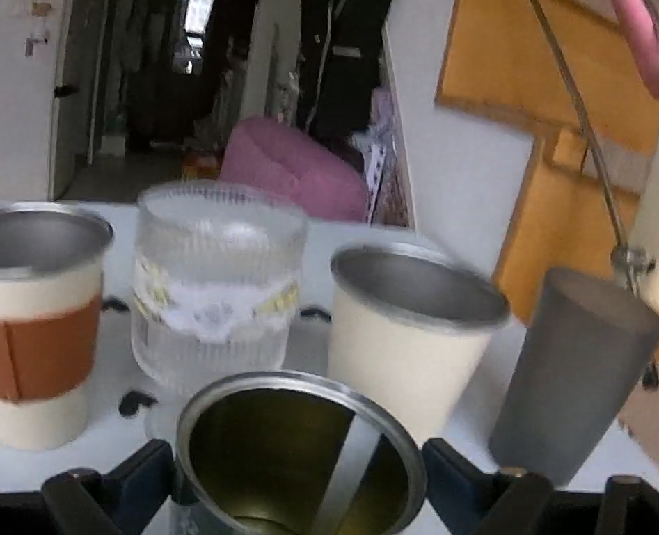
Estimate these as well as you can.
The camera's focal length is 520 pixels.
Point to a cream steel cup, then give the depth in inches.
(412, 339), 7 in
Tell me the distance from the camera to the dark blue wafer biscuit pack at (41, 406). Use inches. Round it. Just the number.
not in frame
